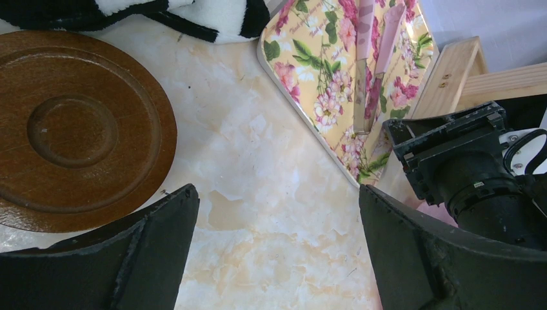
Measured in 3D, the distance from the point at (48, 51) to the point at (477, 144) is 0.328 m.
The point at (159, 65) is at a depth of 0.191 m.
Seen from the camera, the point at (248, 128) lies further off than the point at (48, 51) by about 0.089 m.
